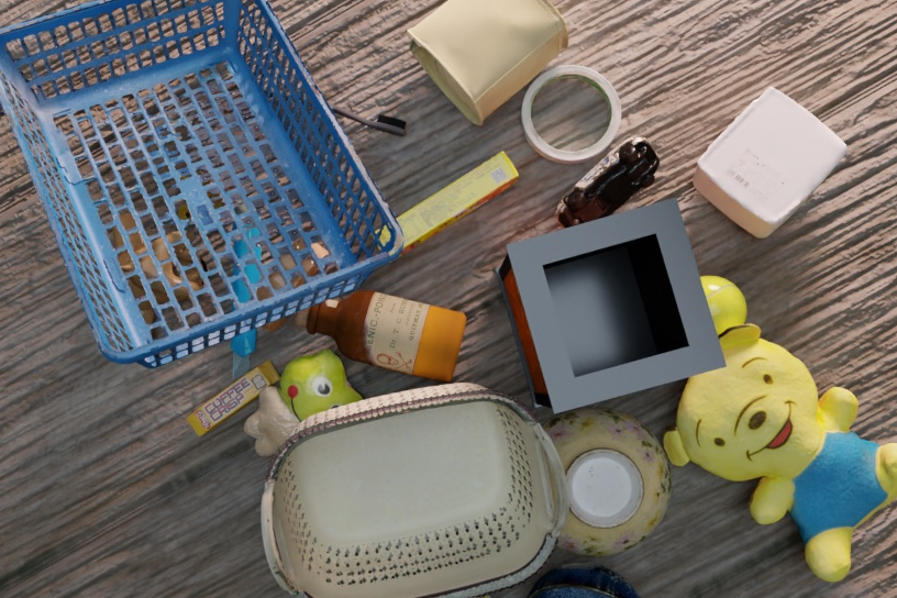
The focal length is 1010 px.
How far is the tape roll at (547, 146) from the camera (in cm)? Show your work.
Endpoints: (520, 114), (621, 114)
Actual size ≈ 9.7 cm
Size in the image = 621 - 520 = 101 px
Distance = focal length * actual size / size in the image = 1010 * 9.7 / 101 = 97.0 cm
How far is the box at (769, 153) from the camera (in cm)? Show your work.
Endpoints: (813, 114), (721, 212)
Actual size ≈ 12.7 cm
Size in the image = sqrt((813 - 721)^2 + (212 - 114)^2) = 134 px
Distance = focal length * actual size / size in the image = 1010 * 12.7 / 134 = 95.7 cm
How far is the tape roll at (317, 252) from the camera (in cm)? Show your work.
Endpoints: (319, 243), (266, 332)
Actual size ≈ 9.7 cm
Size in the image = sqrt((319 - 266)^2 + (332 - 243)^2) = 104 px
Distance = focal length * actual size / size in the image = 1010 * 9.7 / 104 = 94.2 cm
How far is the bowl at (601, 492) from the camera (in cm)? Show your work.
Endpoints: (606, 409), (606, 556)
Actual size ≈ 13.5 cm
Size in the image = 556 - 409 = 147 px
Distance = focal length * actual size / size in the image = 1010 * 13.5 / 147 = 92.8 cm
